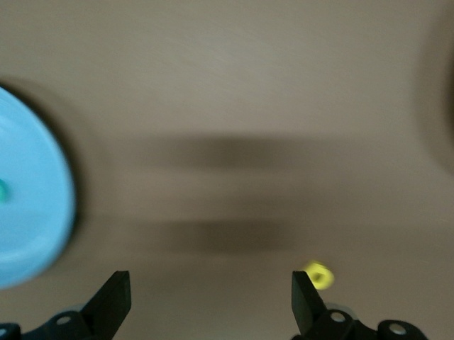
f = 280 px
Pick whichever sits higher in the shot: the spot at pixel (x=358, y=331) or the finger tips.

the finger tips

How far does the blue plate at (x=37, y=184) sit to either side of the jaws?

16.9 centimeters left

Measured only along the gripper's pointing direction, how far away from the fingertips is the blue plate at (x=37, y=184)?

roughly 9.3 centimeters

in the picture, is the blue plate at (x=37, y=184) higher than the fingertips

yes

